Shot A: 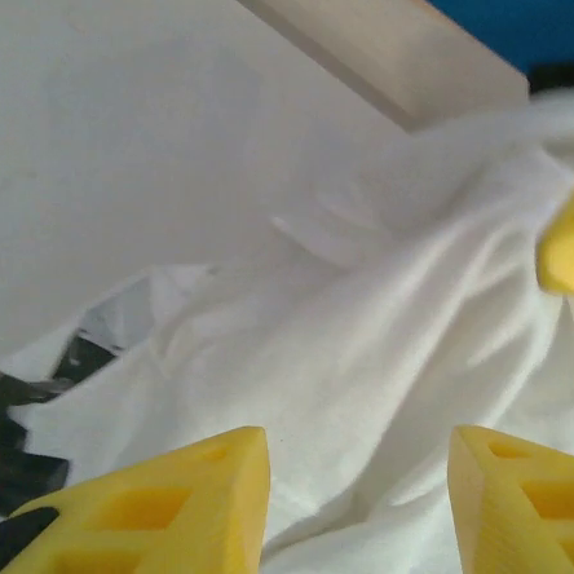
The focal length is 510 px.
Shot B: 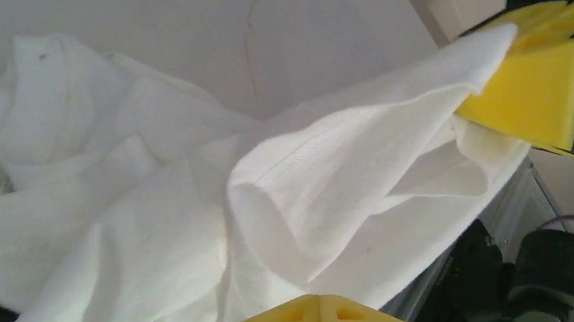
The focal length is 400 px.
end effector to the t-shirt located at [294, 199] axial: 0.058 m
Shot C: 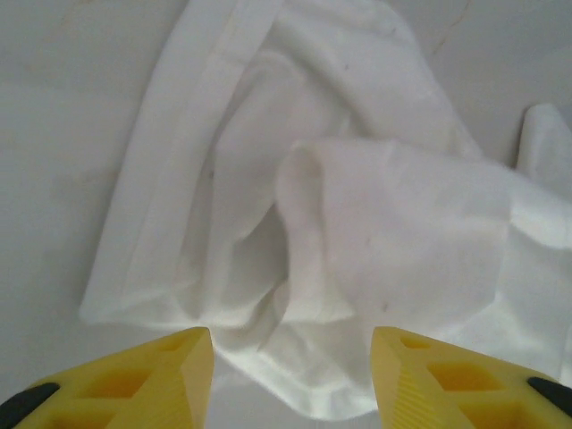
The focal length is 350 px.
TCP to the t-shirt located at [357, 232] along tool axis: 0.052 m
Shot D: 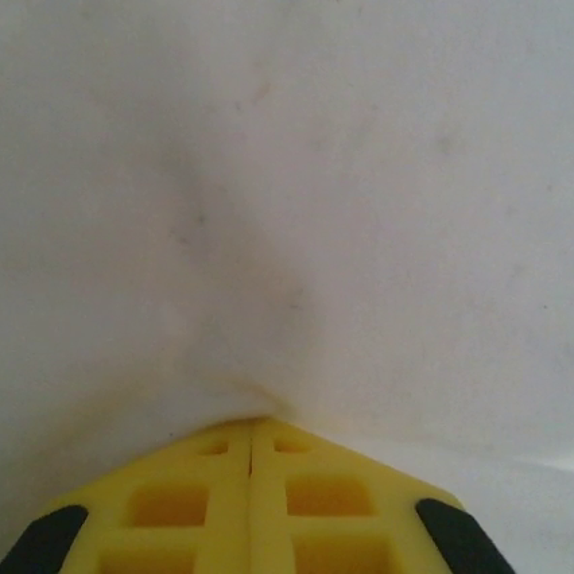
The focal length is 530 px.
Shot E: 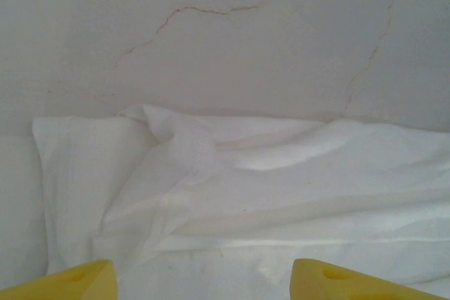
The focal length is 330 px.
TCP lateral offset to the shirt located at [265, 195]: Right: 0.043 m
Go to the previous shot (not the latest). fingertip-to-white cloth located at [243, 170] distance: 0.048 m
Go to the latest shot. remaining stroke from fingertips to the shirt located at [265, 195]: 0.121 m
